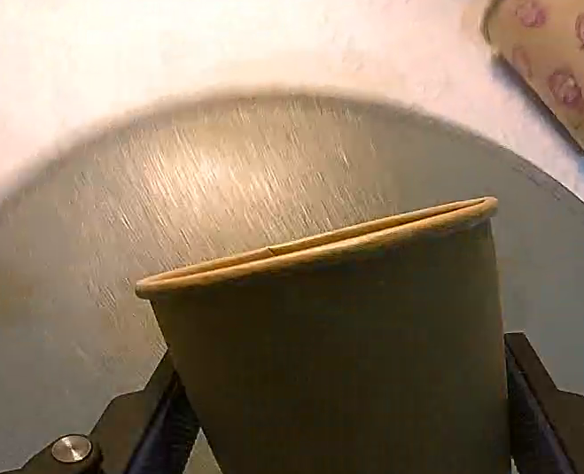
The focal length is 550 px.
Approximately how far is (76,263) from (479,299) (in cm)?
14.8

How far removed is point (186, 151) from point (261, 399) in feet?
0.501

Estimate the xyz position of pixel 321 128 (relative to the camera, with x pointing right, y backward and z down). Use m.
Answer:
(0.012, -0.226, -0.045)

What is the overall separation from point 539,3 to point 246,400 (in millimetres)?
209

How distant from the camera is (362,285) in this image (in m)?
0.073

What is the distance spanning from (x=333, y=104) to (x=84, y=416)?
15.9cm

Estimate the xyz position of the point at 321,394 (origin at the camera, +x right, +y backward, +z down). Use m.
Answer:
(0.004, -0.077, 0.023)

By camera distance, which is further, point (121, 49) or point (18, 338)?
point (121, 49)

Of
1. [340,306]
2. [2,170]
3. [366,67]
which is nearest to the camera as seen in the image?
[340,306]

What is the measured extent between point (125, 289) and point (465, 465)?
0.436 feet

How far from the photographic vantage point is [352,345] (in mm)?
75

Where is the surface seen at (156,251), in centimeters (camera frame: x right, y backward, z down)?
(-4.9, -19.4, 0.5)

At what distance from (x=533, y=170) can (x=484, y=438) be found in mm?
163

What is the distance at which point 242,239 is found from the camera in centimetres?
19.9

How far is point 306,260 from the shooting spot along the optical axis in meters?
0.073

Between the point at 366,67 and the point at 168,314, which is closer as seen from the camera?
the point at 168,314

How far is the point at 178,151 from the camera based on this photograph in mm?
217

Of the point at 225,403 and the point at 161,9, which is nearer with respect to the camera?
the point at 225,403

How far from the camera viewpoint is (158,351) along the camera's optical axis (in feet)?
0.569

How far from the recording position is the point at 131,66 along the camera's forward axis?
24.1cm

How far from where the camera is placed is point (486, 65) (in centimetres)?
25.4

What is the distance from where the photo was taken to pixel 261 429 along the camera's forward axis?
8.3 cm

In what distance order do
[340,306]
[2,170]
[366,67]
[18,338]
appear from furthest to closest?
1. [366,67]
2. [2,170]
3. [18,338]
4. [340,306]
